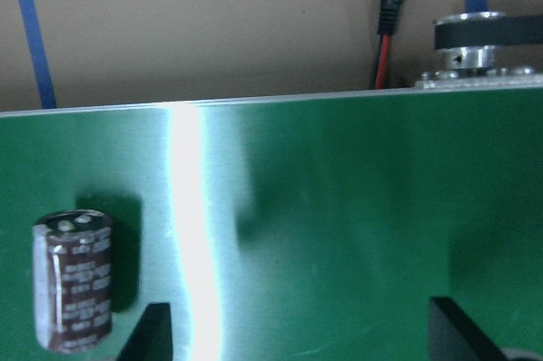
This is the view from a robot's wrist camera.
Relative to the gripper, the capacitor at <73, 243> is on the left.
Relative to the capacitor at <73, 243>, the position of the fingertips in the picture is lower.
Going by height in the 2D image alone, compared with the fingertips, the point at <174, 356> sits lower.
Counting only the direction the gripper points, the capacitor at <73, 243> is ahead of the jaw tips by 1.0 centimeters.
